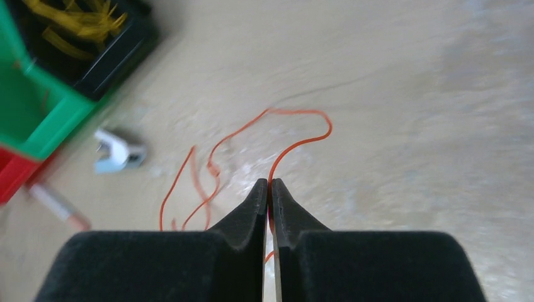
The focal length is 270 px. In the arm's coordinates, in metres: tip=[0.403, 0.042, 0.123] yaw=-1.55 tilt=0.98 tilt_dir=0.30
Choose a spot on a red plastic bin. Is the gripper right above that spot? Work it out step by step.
Red plastic bin: pixel (17, 167)
Going straight down, the gripper lands at: (317, 175)
Offset right in the image ~ -0.389 m
Offset up in the image ~ 0.007 m
Image right, in the arm's axes = (cos(yaw), sin(yaw)) = (cos(-1.55), sin(-1.55)) = (0.021, -1.000)
Image up, in the arm's axes = (-sin(yaw), cos(yaw)) = (1.000, 0.021)
Move = offset right * image right + offset up * image up = -0.389 * (0.021, -1.000) + 0.007 * (1.000, 0.021) = (-0.001, 0.389) m
New position = tip + move = (0.403, 0.042) + (-0.001, 0.389) = (0.402, 0.431) m
Length of the move = sqrt((-0.001)**2 + 0.389**2) = 0.389 m
Lined up (within 0.02 m)? 0.389 >= 0.02, so no
